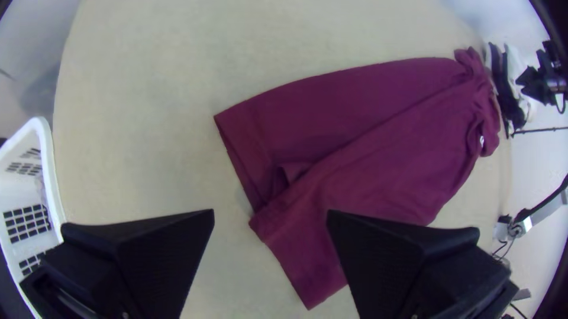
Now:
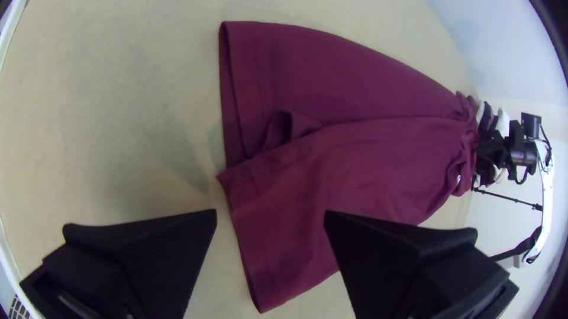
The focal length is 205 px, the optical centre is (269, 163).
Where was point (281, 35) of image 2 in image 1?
[260, 104]
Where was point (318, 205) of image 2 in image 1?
hidden
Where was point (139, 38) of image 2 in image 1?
[163, 143]
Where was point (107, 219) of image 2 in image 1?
hidden
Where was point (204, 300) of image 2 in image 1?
[263, 307]
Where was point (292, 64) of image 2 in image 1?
[277, 123]
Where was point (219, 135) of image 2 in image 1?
[242, 193]
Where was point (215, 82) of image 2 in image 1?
[227, 159]
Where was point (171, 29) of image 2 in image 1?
[182, 130]
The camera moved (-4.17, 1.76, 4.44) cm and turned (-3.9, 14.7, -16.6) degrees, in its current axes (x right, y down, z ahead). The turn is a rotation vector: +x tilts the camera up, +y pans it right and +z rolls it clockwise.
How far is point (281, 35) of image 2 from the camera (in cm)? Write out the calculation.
Match in image 1: (260, 104)
Lens distortion: too large to triangulate
Estimated depth ≈ 11.9 cm
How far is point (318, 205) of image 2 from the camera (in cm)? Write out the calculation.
Match in image 1: hidden, so can't triangulate
Estimated depth ≈ 15.0 cm
